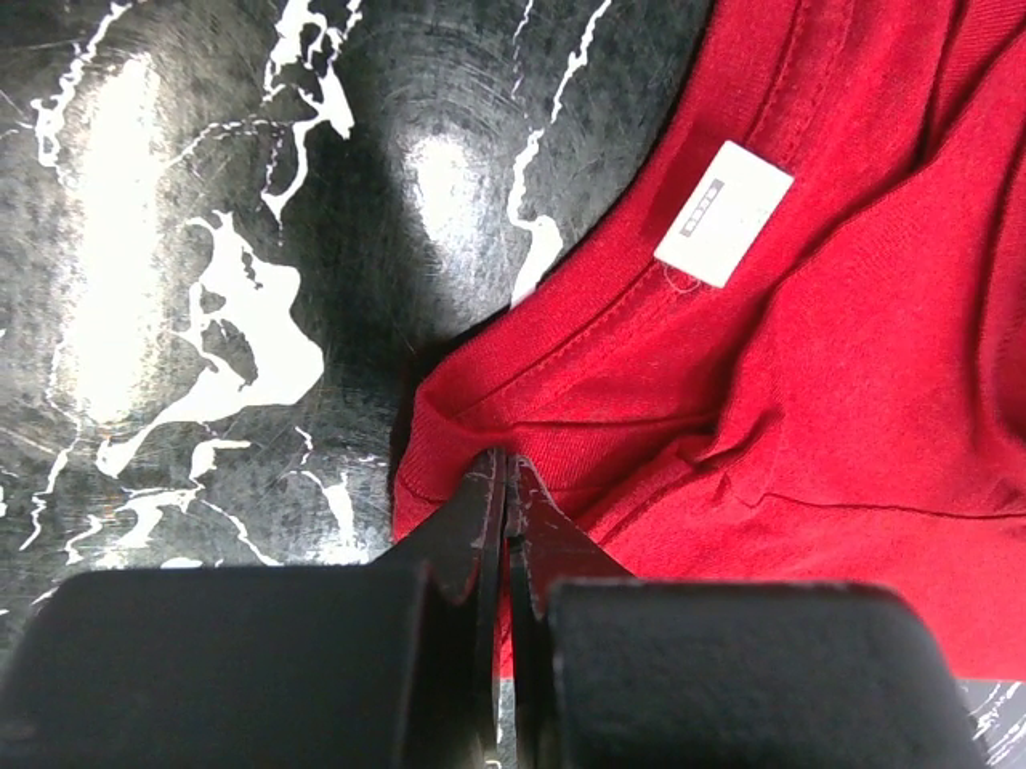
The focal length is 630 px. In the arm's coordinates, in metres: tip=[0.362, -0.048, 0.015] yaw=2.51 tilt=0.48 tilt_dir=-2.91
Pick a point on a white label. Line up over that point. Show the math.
White label: pixel (739, 193)
Spot straight below the gripper: (504, 465)
Gap right in the picture: about 0.045 m
Gap up in the picture: about 0.064 m
Picture right, in the arm's axes = (cos(yaw), sin(yaw)) = (cos(2.51), sin(2.51)) = (-0.807, 0.590)
Picture up, in the arm's axes = (-sin(yaw), cos(yaw)) = (-0.590, -0.807)
Move = gap right * picture right + gap up * picture up = 0.045 * (-0.807, 0.590) + 0.064 * (-0.590, -0.807) = (-0.074, -0.025) m
Target = tip + move = (0.362, -0.048) + (-0.074, -0.025) = (0.288, -0.073) m
Distance to move = sqrt((-0.074)^2 + (-0.025)^2) = 0.078 m
Lined up before moving (within 0.02 m)? 0.078 >= 0.02, so no
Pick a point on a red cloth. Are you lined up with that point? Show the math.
Red cloth: pixel (810, 420)
Spot straight below the gripper: (504, 465)
Gap right in the picture: about 0.087 m
Gap up in the picture: about 0.000 m
Picture right, in the arm's axes = (cos(yaw), sin(yaw)) = (cos(2.51), sin(2.51)) = (-0.807, 0.590)
Picture up, in the arm's axes = (-sin(yaw), cos(yaw)) = (-0.590, -0.807)
Move = gap right * picture right + gap up * picture up = 0.087 * (-0.807, 0.590) + 0.000 * (-0.590, -0.807) = (-0.070, 0.051) m
Target = tip + move = (0.362, -0.048) + (-0.070, 0.051) = (0.292, 0.003) m
Distance to move = sqrt((-0.070)^2 + 0.051^2) = 0.087 m
Lined up (within 0.02 m)? 0.087 >= 0.02, so no
